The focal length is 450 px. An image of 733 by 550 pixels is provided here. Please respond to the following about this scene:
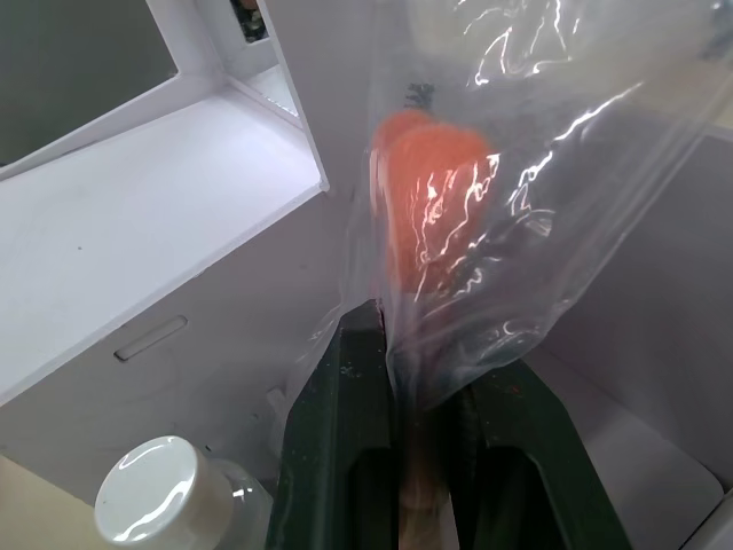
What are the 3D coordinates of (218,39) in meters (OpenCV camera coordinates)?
(-0.079, -0.121, 0.234)

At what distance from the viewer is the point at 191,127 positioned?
0.212 metres

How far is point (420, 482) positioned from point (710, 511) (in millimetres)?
144

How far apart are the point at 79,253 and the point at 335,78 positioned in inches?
4.31

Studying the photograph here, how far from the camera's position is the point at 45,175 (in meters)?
0.207

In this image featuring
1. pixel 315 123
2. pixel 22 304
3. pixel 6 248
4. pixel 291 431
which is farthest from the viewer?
pixel 6 248

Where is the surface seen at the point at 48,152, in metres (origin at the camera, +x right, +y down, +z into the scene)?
(-0.157, -0.058, 0.217)

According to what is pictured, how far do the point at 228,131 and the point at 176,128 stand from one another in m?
0.034

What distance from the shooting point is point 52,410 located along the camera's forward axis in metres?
0.114

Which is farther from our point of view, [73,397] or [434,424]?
[73,397]

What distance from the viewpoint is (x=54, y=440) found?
11.9cm

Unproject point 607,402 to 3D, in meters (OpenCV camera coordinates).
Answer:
(0.095, 0.052, 0.178)

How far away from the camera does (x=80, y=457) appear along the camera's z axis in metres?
0.126

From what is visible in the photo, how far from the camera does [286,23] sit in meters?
0.100

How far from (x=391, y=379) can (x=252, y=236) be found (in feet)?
0.245

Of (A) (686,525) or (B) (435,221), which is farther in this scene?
(A) (686,525)

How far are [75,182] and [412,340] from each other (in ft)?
0.638

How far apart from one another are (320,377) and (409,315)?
1.6cm

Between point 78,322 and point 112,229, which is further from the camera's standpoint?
point 112,229

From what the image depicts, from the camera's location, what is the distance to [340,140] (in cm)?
12.2

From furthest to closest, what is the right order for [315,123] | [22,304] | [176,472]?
[22,304], [315,123], [176,472]

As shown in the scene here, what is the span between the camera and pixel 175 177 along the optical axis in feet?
0.588

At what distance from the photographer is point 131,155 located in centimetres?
20.4
